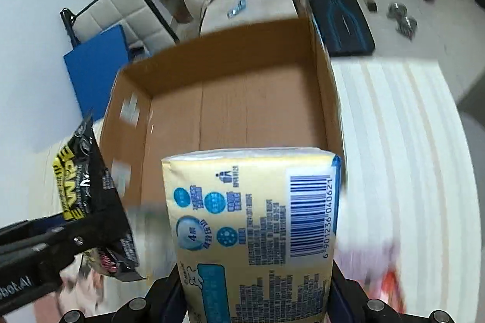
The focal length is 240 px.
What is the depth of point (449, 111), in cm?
24.1
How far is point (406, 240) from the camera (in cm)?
24.0
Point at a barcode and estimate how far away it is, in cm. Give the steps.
Position in the image: (310, 215)
Edges: (290, 216), (328, 216)
Span in the image = 328 − 290 = 38 px
Real span ≈ 1.3 cm
Depth = focal length × real span ÷ span in the image = 240 × 1.3 ÷ 38 = 8.2 cm
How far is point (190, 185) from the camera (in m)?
0.075
